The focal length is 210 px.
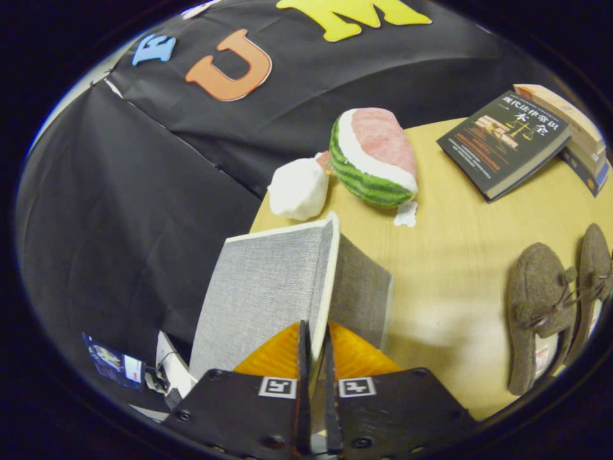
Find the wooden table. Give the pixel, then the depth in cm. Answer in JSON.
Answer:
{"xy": [456, 255], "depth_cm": 23.5}

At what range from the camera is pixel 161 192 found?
70.1 centimetres

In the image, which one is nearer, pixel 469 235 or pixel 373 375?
pixel 373 375

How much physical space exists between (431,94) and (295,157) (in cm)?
57.3

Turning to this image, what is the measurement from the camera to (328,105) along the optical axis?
0.535 m

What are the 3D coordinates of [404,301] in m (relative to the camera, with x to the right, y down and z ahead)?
(0.138, 0.118, 0.253)

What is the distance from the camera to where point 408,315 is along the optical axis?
23.8cm

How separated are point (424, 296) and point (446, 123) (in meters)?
0.490

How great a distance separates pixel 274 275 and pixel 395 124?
15.60 inches

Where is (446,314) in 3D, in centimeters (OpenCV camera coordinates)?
(18.1, 12.8, 20.2)

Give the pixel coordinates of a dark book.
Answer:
(501, 144)

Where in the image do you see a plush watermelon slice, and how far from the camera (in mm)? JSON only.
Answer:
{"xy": [373, 156], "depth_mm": 293}

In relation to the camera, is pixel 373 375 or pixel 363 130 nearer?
pixel 373 375

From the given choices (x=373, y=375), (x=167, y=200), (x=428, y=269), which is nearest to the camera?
(x=373, y=375)

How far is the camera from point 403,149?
0.292 metres

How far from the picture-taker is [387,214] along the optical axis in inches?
14.07

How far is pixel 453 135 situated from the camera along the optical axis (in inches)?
11.02

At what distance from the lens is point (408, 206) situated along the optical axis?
1.069ft

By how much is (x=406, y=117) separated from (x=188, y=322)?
1.318 metres

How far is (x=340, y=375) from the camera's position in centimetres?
7.0
